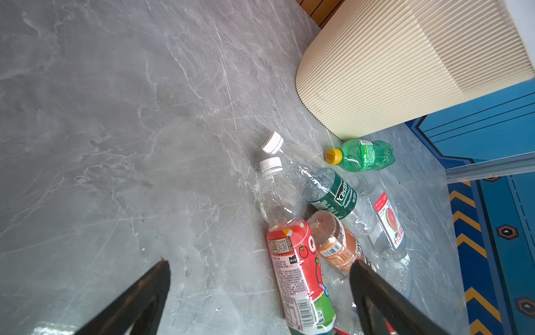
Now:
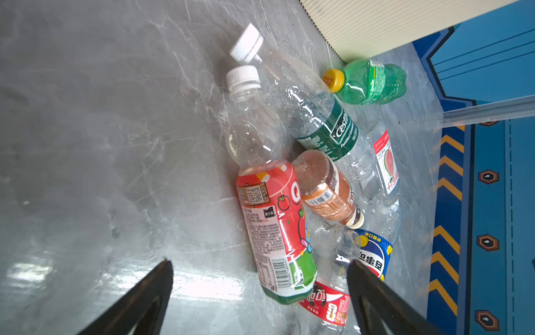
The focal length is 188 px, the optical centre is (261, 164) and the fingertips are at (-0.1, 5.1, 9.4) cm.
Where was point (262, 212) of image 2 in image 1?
[288, 259]
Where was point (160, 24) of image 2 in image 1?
[220, 134]
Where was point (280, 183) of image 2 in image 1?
[300, 237]
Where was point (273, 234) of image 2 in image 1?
[297, 278]
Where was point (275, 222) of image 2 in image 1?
[298, 267]
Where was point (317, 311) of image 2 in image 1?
out of view
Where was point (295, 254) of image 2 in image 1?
[315, 295]
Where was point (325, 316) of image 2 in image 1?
out of view
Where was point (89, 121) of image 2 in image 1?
[179, 196]
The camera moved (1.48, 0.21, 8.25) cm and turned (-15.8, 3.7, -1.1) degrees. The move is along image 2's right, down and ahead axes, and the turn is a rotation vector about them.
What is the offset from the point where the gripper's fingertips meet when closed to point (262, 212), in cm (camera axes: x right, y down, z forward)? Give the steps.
In image 1: (288, 259)
Lens distortion: small
Without the rotation = (288, 259) rotated by (15.8, -3.7, 1.1) degrees = (273, 201)
Disparity in x = 273 − 262 = 11 px
Pixels from centre = 273 − 261 = 12 px
Depth = (focal length × move right − pixels from centre × move ahead) ÷ disparity = (188 × 1.48 − 12 × 8.25) ÷ 11 = (278.24 − 99) ÷ 11 = 179.24 ÷ 11 = 16.3 cm
Right of the camera ≈ 0.2 cm
Down from the camera ≈ 3.9 cm
From the fingertips = (right, down, depth) − fingertips = (0.2, 3.9, 16.3) − (-0.1, 5.1, 9.4) = (0.3, -1.2, 6.9) cm
Between the fingers? no
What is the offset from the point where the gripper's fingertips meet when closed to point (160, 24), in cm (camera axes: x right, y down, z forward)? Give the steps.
In image 1: (220, 134)
Lens distortion: small, but non-square pixels can throw off triangulation
Depth by eye ≈ 16.7 cm
Right of the camera ≈ -9.0 cm
Down from the camera ≈ -11.6 cm
From the fingertips = (right, down, depth) − fingertips = (-9.0, -11.6, 16.7) − (-0.1, 5.1, 9.4) = (-8.9, -16.7, 7.3) cm
Between the fingers? no
